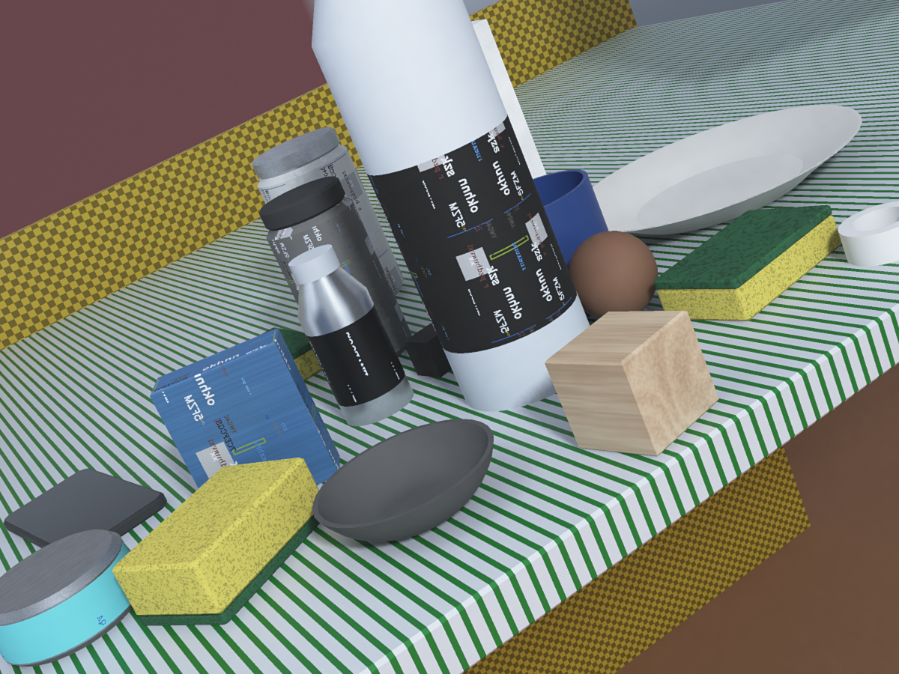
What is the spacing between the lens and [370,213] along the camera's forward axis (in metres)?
1.022

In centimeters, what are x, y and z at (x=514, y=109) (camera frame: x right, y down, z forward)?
(5.1, -18.0, 97.6)

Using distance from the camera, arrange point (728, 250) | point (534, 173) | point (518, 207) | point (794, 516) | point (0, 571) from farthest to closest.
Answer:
point (794, 516) → point (534, 173) → point (0, 571) → point (728, 250) → point (518, 207)

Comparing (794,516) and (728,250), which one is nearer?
(728,250)

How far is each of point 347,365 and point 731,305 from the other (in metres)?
0.240

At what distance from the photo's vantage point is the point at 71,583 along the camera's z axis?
65.3cm

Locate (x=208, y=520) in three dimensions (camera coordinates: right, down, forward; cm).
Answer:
(-12.7, 9.7, 65.1)

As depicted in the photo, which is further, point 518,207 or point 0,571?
point 0,571

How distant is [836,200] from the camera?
831 mm

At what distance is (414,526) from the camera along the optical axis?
1.975 ft

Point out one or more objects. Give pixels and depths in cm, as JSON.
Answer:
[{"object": "box", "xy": [244, 411], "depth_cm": 71.7}, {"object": "sponge", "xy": [749, 263], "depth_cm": 71.1}]

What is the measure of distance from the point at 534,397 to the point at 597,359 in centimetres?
12.6

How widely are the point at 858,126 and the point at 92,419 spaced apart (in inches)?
26.13

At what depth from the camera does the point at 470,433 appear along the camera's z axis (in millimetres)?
663

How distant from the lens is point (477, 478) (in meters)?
0.611

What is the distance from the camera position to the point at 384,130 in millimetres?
673

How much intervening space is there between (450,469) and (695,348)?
0.148 metres

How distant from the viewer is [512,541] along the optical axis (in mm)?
582
